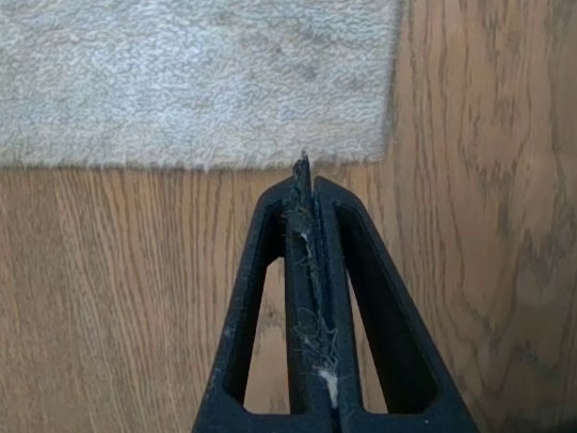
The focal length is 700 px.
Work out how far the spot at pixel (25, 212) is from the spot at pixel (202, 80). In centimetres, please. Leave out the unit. 17.0
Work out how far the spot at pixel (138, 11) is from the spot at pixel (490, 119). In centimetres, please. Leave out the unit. 24.6
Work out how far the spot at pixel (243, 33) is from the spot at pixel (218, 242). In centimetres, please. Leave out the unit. 15.7
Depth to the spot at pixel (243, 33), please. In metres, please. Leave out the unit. 0.434
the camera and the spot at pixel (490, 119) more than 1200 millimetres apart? No
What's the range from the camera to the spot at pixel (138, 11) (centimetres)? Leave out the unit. 43.2
